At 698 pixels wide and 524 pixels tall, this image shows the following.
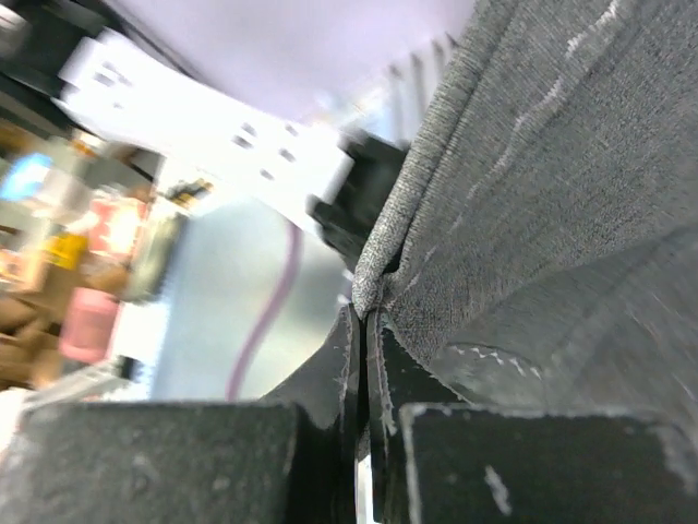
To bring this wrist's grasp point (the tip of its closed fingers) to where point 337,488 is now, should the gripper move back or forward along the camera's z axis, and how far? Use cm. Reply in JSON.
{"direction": "back", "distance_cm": 9.2}

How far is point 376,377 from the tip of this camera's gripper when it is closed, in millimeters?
59

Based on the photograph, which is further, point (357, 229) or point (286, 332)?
point (286, 332)

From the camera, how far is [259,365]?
50.3 cm

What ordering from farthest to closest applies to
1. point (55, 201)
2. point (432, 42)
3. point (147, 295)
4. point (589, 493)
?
point (55, 201) → point (147, 295) → point (432, 42) → point (589, 493)

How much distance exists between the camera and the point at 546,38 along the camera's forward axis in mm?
142

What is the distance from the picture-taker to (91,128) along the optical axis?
0.32 meters

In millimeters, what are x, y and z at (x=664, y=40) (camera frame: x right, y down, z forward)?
(101, -71, 146)

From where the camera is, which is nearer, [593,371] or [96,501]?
[96,501]

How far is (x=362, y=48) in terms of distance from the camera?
57.3cm

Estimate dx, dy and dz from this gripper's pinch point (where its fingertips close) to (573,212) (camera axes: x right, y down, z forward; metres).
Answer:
(0.076, -0.035, 0.017)

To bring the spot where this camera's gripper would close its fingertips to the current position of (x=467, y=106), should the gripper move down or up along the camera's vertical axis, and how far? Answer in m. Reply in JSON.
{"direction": "up", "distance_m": 0.064}

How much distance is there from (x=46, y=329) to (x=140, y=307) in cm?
198.6

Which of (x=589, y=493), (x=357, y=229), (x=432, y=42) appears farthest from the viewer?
(x=432, y=42)

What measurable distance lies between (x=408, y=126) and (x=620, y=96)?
38.3 centimetres

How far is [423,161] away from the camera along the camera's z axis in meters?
0.14

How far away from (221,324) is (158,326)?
0.459ft

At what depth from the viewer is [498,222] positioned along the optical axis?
0.16 metres

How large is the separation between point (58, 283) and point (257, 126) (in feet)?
8.09

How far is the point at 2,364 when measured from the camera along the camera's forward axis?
2182 mm

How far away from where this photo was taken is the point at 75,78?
31.2 centimetres

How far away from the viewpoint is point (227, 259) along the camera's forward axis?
63.4 centimetres

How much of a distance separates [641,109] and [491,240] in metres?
0.07

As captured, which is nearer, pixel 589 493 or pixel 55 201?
pixel 589 493

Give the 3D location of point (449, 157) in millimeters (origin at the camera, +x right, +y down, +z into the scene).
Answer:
(30, -31, 139)

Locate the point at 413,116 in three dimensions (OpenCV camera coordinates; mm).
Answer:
(73, -163, 524)

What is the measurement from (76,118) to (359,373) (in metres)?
0.31
